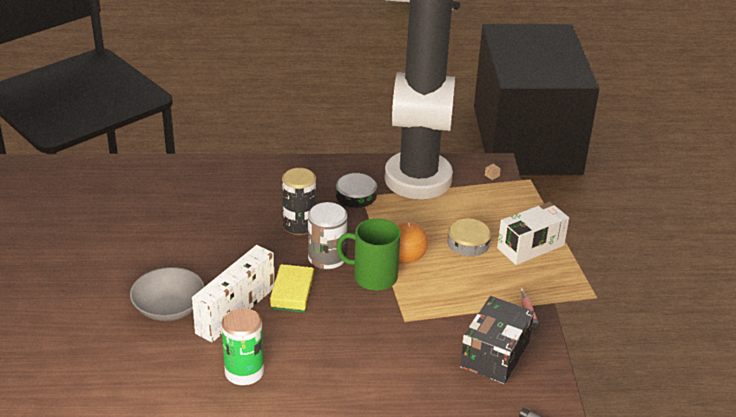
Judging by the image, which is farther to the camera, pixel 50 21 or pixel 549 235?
pixel 50 21

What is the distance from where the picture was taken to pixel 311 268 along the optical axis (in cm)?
203.7

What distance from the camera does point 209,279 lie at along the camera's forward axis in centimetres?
204.3

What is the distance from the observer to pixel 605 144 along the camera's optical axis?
3.944 meters

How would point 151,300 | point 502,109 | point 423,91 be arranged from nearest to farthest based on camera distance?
1. point 151,300
2. point 423,91
3. point 502,109

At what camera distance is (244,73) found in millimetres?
4276

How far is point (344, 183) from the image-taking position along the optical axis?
2.240 metres

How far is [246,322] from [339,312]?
0.254 metres

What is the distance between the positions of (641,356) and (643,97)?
4.779ft

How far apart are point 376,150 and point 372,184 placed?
1635 millimetres

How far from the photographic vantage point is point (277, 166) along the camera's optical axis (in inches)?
92.40

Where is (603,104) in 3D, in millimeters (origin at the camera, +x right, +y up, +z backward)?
(906, 399, -4167)

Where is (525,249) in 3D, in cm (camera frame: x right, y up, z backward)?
(30.4, -8.0, -209.1)

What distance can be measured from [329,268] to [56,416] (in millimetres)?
576

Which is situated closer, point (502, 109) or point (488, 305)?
point (488, 305)

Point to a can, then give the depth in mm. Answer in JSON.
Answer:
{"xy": [243, 346], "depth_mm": 1769}

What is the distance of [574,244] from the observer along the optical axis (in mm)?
3472

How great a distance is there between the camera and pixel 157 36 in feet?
14.745
